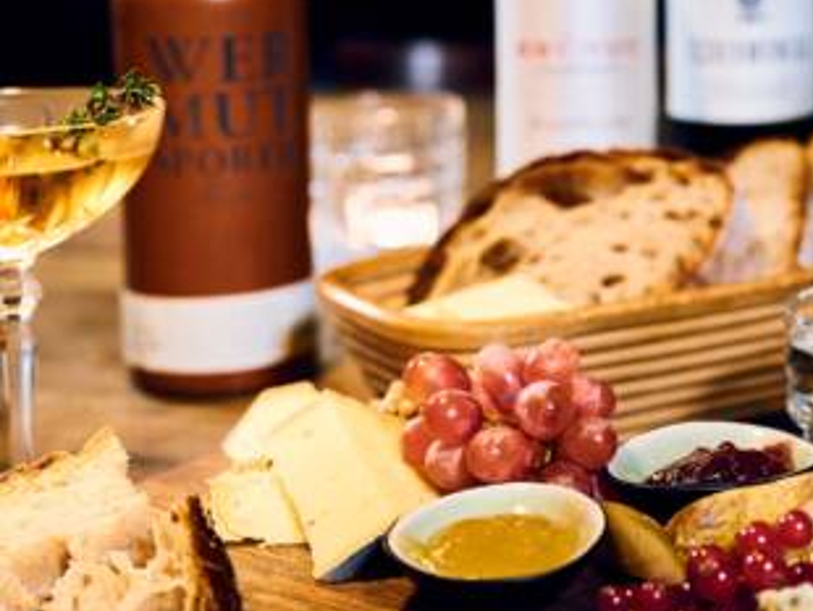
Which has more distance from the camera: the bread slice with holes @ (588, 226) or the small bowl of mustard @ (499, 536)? The bread slice with holes
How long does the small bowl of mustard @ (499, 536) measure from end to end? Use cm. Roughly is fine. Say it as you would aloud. Seven centimetres
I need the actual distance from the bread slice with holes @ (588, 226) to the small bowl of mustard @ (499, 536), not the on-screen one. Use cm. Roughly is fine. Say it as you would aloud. Thirty-one centimetres
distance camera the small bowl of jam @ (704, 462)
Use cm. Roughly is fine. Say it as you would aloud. Ninety-six centimetres
